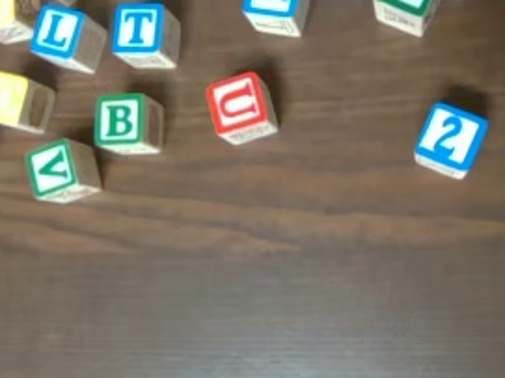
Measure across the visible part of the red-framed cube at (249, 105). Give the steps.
Actual size ≈ 3.4 cm
Edge pixels: (213, 118), (270, 99)
Apparent size = √((270 - 213)² + (118 - 99)²) = 60 px
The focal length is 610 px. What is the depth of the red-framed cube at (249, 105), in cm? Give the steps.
Depth = focal length · actual size / apparent size = 610 · 3.4 / 60 = 34.6 cm
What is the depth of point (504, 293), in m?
0.331
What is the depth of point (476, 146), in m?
0.310
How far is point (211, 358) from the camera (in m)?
0.360
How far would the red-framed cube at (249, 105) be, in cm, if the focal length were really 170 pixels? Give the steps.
Depth = focal length · actual size / apparent size = 170 · 3.4 / 60 = 9.6 cm
